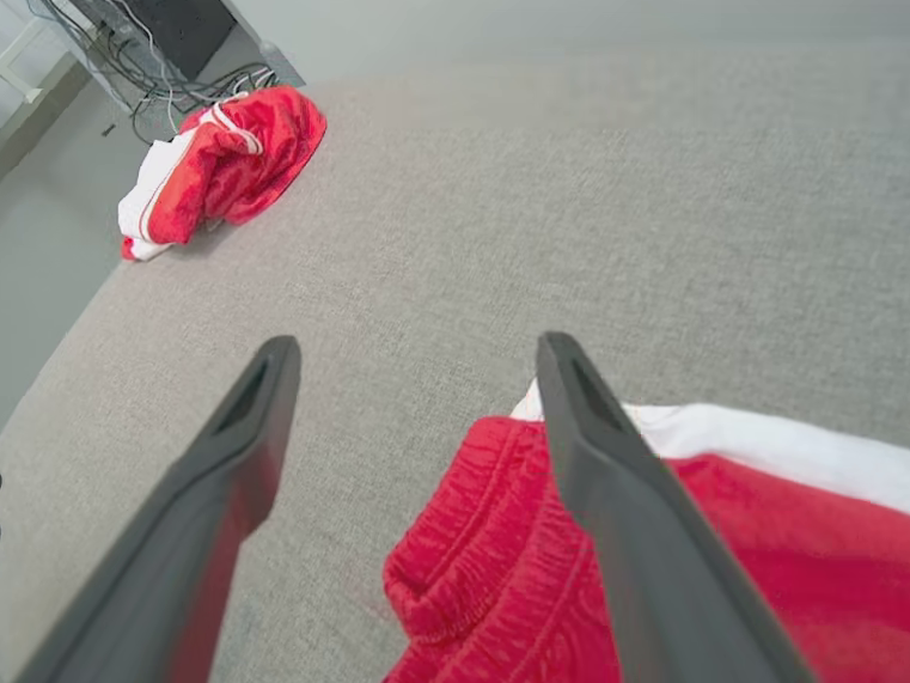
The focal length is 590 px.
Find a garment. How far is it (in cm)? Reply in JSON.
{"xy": [217, 172], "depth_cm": 41.6}
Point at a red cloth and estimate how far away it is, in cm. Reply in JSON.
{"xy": [903, 601], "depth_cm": 12.6}
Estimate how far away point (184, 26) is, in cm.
166.5
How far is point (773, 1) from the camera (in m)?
0.527
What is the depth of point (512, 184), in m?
0.318
